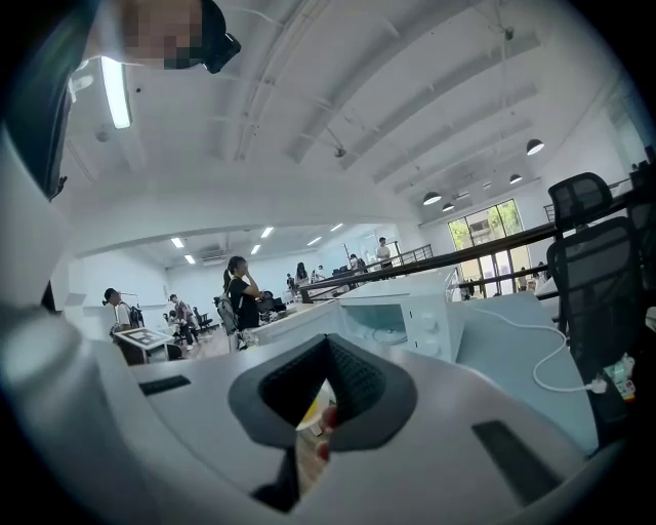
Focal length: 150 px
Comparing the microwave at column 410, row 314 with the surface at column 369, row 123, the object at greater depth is the surface at column 369, row 123.
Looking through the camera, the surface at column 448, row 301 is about 0.3m away.
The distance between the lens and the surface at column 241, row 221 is 2.2m.
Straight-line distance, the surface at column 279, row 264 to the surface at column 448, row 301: 5.8m.
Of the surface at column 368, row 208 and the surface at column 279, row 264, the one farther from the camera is the surface at column 279, row 264.
